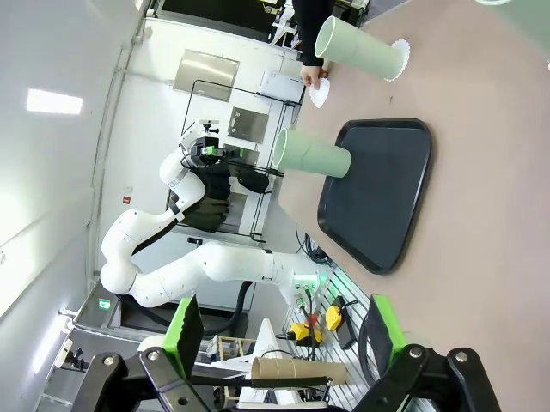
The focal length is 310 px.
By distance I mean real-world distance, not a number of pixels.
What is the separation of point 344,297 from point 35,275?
3020mm

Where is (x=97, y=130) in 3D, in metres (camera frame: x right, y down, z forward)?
(-2.325, -1.106, 3.478)

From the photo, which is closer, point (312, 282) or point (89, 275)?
point (312, 282)

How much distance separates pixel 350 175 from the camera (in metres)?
0.661

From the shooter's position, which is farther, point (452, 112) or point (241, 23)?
point (241, 23)

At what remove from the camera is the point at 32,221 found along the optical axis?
89.95 inches

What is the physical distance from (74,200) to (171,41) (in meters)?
2.544

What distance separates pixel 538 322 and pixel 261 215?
172.12 inches

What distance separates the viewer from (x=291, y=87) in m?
4.113

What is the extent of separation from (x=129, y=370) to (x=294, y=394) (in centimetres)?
98.8

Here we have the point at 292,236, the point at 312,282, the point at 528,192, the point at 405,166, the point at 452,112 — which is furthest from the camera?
the point at 292,236

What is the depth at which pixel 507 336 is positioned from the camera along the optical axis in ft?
0.807

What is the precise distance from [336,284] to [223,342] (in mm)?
3161

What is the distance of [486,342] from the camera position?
269 millimetres

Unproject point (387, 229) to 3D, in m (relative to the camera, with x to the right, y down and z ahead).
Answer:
(0.185, 0.022, 0.503)

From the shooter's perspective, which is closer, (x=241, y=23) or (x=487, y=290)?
(x=487, y=290)

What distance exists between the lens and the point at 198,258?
900 mm

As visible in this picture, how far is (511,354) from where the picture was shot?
0.233 metres

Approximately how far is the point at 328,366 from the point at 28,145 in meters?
2.798

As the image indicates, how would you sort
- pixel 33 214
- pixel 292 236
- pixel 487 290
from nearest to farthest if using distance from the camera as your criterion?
pixel 487 290, pixel 33 214, pixel 292 236

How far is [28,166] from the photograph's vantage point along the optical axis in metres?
2.094

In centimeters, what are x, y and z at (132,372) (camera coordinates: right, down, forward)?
(-5.1, 5.5, 9.2)

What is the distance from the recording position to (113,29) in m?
2.939
